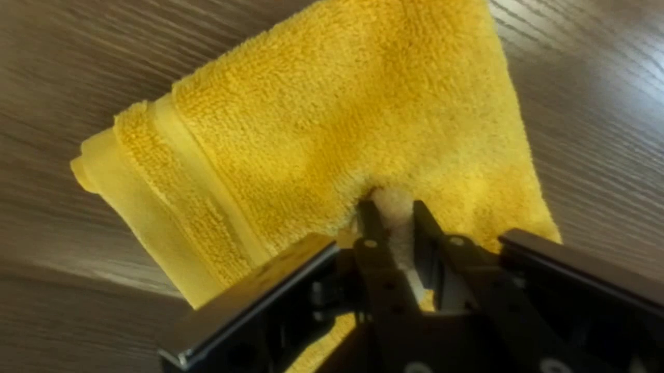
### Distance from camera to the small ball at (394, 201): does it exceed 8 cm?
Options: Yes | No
Yes

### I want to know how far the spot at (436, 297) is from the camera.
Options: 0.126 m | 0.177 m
0.126 m

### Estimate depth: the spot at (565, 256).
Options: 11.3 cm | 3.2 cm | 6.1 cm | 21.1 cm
11.3 cm

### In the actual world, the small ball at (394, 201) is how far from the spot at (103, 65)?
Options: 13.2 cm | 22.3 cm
13.2 cm

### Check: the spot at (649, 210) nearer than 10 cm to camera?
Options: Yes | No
No

